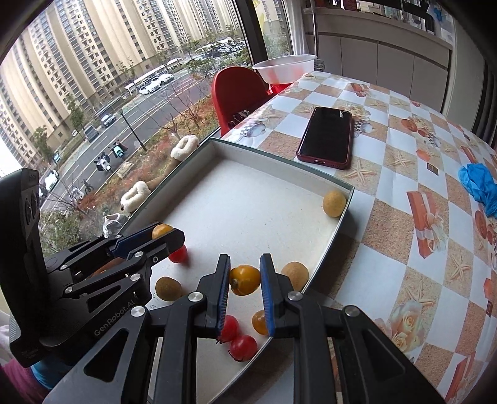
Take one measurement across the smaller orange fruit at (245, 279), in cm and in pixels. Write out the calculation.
Physical span ≈ 1.9 cm
Endpoints: (245, 264), (245, 296)
Apparent span = 296 - 264 = 32 px
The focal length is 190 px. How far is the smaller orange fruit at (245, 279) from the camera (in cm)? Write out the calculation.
Distance from the camera = focal length · physical span / apparent span = 190 · 1.9 / 32 = 11.3 cm
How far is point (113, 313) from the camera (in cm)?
7.3
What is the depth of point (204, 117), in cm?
170.2
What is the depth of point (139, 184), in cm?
76.9
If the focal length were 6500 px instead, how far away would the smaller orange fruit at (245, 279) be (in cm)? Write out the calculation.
Distance from the camera = focal length · physical span / apparent span = 6500 · 1.9 / 32 = 385.9 cm
